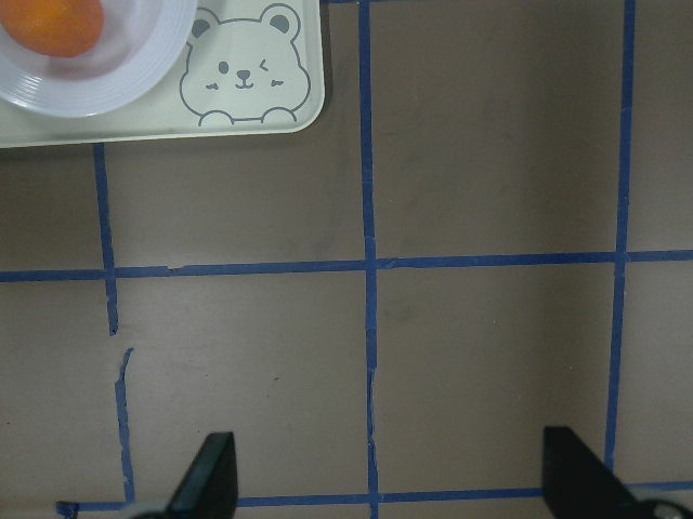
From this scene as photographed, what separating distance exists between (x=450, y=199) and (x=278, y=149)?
0.165 metres

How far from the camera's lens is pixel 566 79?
0.451 m

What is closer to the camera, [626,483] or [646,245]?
[646,245]

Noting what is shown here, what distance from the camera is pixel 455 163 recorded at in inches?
18.19

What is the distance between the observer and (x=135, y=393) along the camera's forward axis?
0.486 meters

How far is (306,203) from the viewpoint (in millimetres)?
466

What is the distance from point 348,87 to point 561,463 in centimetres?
38.4

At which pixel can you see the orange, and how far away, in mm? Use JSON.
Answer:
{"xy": [54, 22], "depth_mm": 394}

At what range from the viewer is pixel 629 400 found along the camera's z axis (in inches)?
19.63

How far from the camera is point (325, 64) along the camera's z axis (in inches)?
17.60

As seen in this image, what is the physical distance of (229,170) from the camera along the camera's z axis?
1.507ft

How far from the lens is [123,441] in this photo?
495 mm

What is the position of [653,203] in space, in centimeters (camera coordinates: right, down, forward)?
(28.4, -5.2, 46.9)

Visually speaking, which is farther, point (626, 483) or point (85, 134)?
point (626, 483)

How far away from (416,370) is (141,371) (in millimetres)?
265

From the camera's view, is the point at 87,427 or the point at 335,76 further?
the point at 87,427

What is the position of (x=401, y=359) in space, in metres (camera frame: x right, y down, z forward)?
(0.051, 0.097, 0.490)
